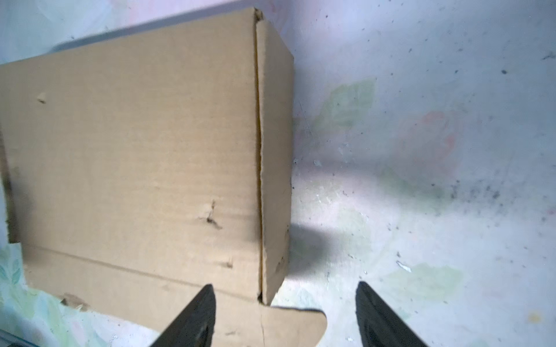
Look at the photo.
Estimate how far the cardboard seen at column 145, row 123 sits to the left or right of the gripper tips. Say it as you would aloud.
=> Left: nine centimetres.
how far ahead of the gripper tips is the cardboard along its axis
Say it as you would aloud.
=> Seven centimetres.
